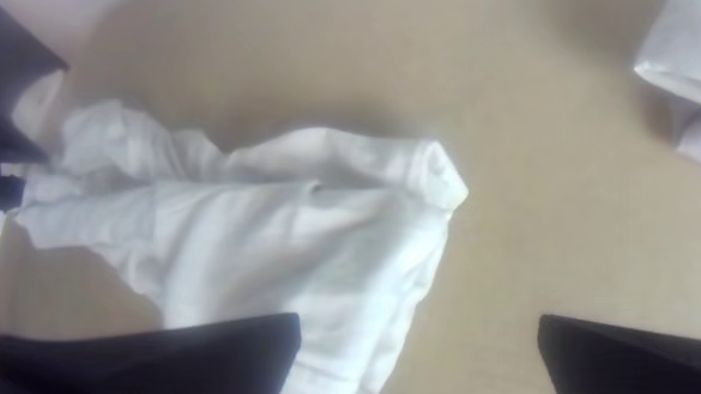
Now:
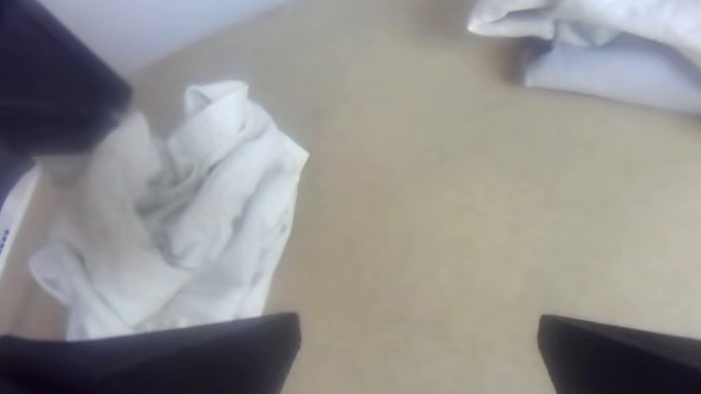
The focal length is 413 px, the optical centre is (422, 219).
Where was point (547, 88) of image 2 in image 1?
[694, 159]
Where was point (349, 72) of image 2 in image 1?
[470, 58]
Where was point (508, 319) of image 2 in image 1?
out of view
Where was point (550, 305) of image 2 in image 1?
hidden
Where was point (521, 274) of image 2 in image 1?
hidden
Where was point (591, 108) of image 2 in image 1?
out of view
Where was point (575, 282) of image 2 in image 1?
hidden
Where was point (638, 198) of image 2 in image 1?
out of view
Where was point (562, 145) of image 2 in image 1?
[697, 229]
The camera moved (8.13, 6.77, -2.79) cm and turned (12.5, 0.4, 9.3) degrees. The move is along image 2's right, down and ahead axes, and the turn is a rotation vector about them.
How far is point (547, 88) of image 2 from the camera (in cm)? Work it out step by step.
Same point in image 1: (694, 159)
Lens distortion: too large to triangulate
Depth ~ 24.6 cm
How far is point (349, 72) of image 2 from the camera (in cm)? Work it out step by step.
Same point in image 1: (470, 58)
Lens distortion: too large to triangulate
Depth ~ 33.1 cm
